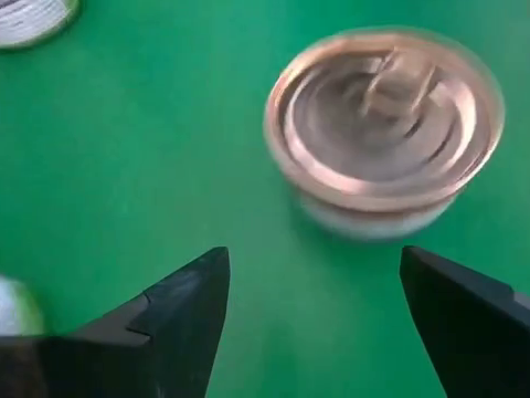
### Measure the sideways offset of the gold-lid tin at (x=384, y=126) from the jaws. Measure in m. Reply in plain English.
Taken left-right from the claw, the gold-lid tin at (x=384, y=126) is located 0.024 m to the right.

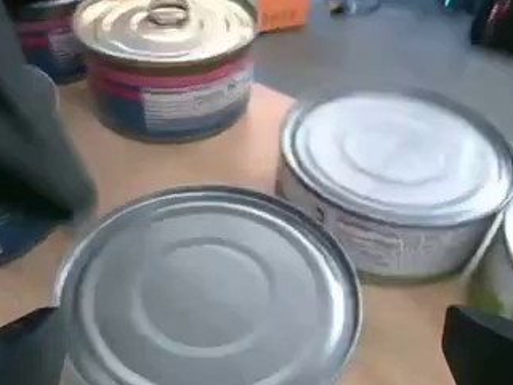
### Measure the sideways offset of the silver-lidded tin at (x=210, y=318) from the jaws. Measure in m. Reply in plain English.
Taken left-right from the claw, the silver-lidded tin at (x=210, y=318) is located 0.011 m to the left.

